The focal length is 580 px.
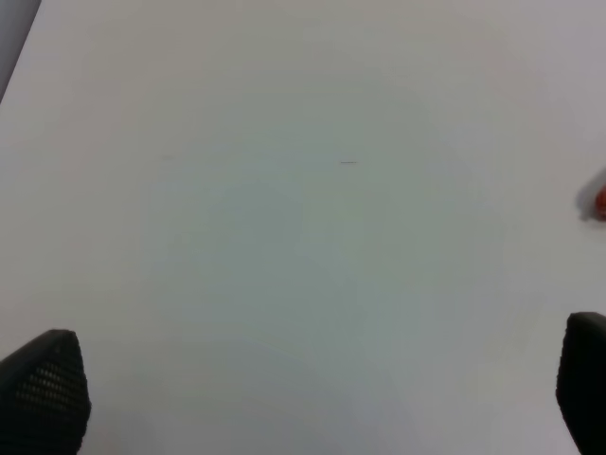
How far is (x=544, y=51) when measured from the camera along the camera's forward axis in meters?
0.512

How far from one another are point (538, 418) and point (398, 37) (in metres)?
0.339

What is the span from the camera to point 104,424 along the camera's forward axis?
346 millimetres

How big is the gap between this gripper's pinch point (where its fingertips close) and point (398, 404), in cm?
24.9

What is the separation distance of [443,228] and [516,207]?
0.059 meters

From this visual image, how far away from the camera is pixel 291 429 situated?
343 millimetres

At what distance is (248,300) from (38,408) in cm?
28.9

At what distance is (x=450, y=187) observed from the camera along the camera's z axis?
17.17 inches

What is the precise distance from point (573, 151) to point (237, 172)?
0.262m

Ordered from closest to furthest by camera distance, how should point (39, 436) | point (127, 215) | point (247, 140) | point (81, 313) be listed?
point (39, 436) < point (81, 313) < point (127, 215) < point (247, 140)

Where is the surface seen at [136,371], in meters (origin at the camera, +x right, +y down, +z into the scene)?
(-0.105, 0.089, 0.363)

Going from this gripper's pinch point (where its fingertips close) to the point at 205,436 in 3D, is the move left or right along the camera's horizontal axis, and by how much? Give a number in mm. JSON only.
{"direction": "left", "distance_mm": 62}

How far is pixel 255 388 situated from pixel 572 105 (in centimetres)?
34.2

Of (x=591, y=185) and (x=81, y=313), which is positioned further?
(x=591, y=185)

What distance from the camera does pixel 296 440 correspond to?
340 millimetres

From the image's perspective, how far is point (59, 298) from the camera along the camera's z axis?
38.9cm

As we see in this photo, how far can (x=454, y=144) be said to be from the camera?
458mm

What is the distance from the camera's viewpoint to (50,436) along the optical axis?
10.4 centimetres

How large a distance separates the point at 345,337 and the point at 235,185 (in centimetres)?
14.5

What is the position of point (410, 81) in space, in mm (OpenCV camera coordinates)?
(89, -125, 493)

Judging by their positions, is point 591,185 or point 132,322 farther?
point 591,185

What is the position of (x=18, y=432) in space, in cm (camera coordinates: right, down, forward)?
(-4.6, 3.3, 9.4)

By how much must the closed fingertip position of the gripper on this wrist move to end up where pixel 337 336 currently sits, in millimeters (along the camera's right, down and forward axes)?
(17, 42, 254)

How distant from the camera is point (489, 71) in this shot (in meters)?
0.499

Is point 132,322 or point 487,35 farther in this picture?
point 487,35

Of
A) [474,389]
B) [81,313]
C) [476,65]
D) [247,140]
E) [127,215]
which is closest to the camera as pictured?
[474,389]

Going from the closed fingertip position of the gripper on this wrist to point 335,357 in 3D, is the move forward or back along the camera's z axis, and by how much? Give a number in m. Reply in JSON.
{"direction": "forward", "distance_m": 0.246}
